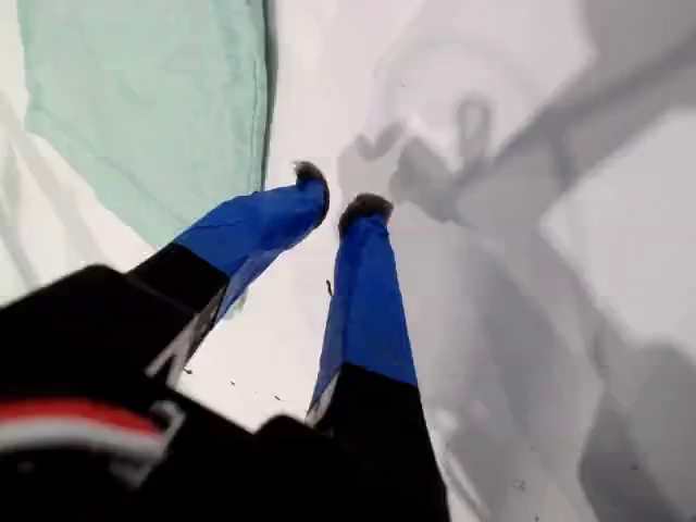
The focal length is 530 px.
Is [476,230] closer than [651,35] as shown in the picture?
No

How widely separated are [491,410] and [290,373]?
0.362 ft

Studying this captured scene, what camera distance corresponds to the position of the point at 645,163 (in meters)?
0.137

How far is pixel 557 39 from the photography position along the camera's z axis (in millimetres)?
143

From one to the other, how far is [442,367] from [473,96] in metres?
0.098

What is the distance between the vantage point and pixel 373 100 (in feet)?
0.618

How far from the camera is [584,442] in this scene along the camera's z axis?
0.556 ft

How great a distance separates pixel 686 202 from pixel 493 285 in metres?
0.060

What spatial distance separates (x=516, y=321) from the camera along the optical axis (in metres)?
0.175

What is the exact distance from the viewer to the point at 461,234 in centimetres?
18.0

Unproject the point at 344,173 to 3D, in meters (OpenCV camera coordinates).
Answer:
(0.000, -0.034, 0.207)

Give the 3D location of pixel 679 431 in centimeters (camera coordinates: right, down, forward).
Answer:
(9.3, 4.8, 15.0)

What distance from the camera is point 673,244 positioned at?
0.139 metres

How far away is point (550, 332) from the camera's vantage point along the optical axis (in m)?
0.168

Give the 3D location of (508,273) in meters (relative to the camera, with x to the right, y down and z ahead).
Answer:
(0.053, 0.004, 0.172)

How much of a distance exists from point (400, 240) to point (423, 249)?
0.033ft

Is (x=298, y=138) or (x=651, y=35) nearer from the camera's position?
(x=651, y=35)

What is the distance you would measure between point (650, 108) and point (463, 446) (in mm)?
133

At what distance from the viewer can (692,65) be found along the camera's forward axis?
0.409 feet

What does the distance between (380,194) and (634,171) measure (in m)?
0.085
